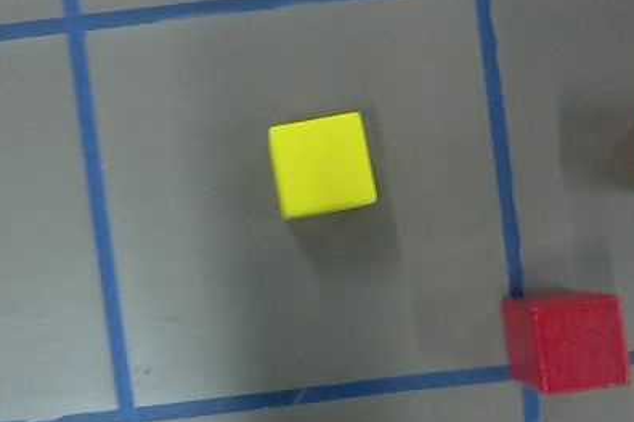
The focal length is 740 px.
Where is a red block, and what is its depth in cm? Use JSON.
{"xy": [565, 337], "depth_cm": 39.9}
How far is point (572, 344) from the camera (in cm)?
39.9
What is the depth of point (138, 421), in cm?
45.1
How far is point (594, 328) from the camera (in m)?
0.40
